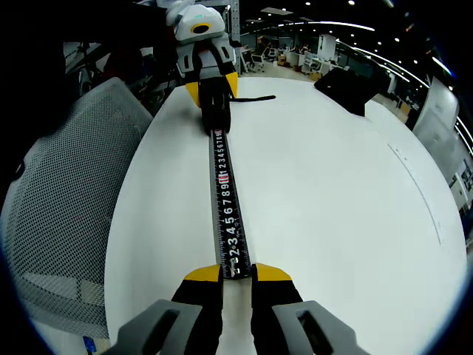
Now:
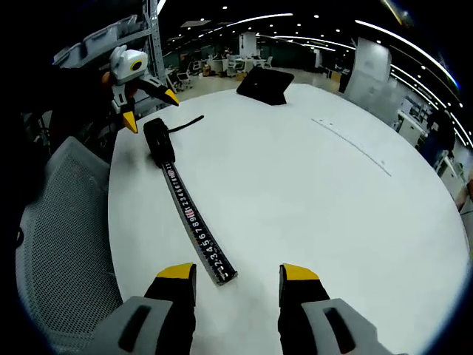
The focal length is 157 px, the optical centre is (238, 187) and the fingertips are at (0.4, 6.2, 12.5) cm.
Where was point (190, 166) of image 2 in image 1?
[243, 139]
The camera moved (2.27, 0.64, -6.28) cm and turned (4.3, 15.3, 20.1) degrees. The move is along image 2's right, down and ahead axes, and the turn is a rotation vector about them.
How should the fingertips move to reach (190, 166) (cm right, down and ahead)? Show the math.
Same point in image 1: (243, 139)
Lens distortion: small
With the camera's turn undone = (243, 139) rotated by (-4.3, -15.3, -20.1) degrees = (186, 158)
Disparity in y = 158 − 166 = -8 px, too small to triangulate
Estimated depth ≈ 29.4 cm
Right of the camera ≈ -9.4 cm
Down from the camera ≈ -4.1 cm
Offset = (right, down, depth) − fingertips = (-9.4, -4.1, 29.4) − (0.4, 6.2, 12.5) = (-9.8, -10.3, 16.9) cm
Is that point where the fingertips would close? no
